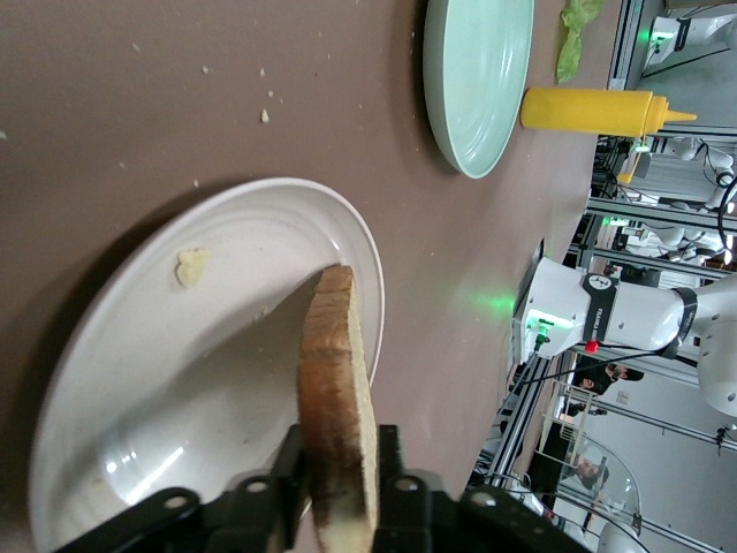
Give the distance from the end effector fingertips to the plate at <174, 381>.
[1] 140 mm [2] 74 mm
2
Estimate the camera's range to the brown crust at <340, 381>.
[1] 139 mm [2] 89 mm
1
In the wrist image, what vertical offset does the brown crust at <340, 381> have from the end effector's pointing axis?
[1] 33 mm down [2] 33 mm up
2
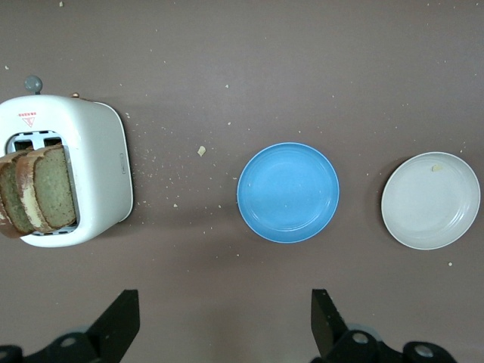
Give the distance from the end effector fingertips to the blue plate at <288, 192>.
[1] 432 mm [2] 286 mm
1
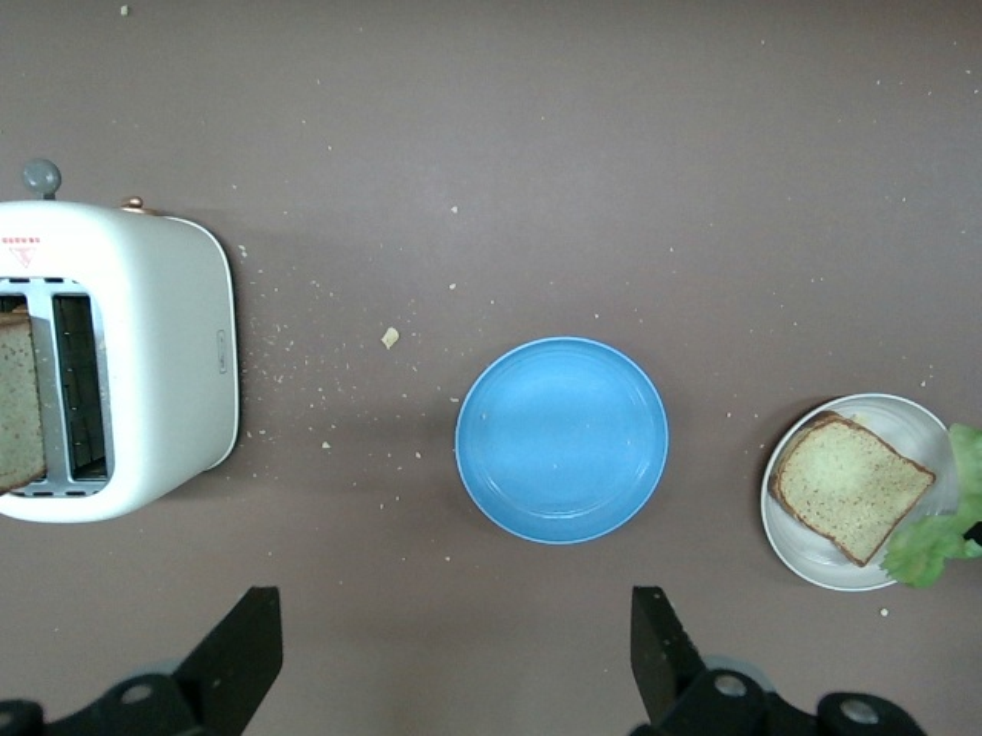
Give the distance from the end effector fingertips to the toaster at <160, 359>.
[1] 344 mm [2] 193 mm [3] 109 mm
1
